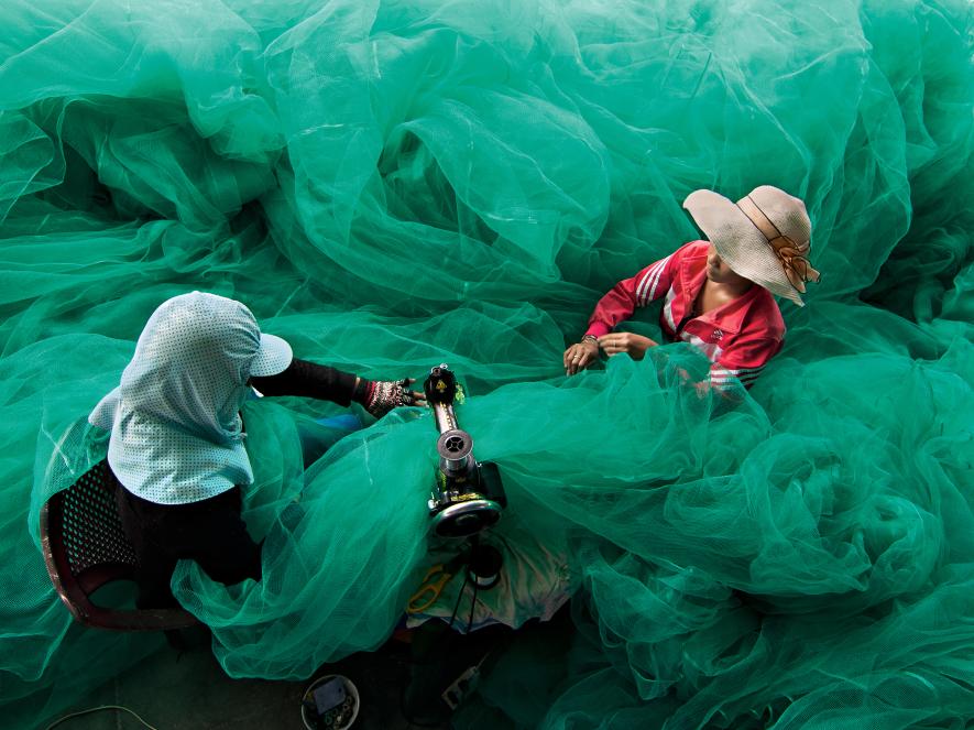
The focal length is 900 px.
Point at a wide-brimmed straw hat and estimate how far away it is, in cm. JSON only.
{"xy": [759, 237], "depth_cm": 227.4}
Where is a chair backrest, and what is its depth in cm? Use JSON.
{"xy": [96, 555], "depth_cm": 207.9}
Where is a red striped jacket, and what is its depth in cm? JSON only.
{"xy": [709, 331], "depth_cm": 246.0}
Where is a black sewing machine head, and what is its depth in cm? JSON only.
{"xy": [458, 468], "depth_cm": 200.8}
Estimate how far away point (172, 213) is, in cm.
270.8
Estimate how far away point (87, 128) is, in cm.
256.7
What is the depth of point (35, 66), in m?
2.424
